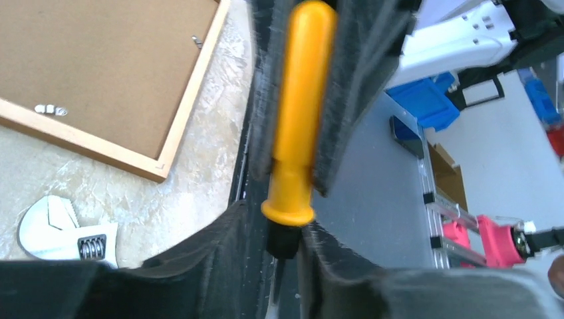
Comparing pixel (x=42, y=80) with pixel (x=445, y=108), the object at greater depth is pixel (x=445, y=108).
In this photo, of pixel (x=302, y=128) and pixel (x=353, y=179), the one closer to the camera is pixel (x=302, y=128).
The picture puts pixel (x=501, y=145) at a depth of 2128 mm.
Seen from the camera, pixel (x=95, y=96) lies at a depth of 301 mm.
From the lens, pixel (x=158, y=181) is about 311 mm away.
